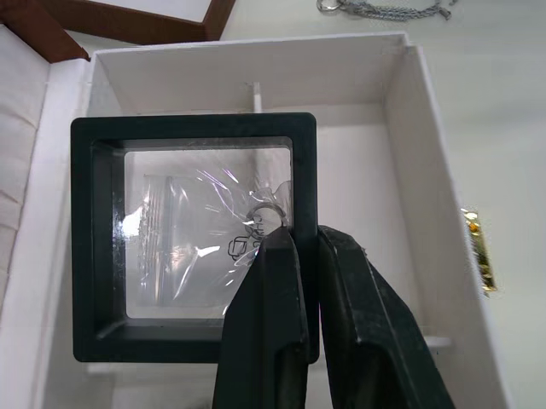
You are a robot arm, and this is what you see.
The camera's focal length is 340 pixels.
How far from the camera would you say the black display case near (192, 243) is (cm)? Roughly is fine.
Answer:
10 cm from the camera.
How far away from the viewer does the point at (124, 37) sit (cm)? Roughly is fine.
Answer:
About 24 cm from the camera.
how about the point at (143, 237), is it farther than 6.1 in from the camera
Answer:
No.
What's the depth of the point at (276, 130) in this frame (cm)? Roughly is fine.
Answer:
Looks like 9 cm.
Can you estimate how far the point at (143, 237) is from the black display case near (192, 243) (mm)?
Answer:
I'd say 16 mm.
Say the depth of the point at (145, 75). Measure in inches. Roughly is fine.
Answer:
Estimated at 7 in.
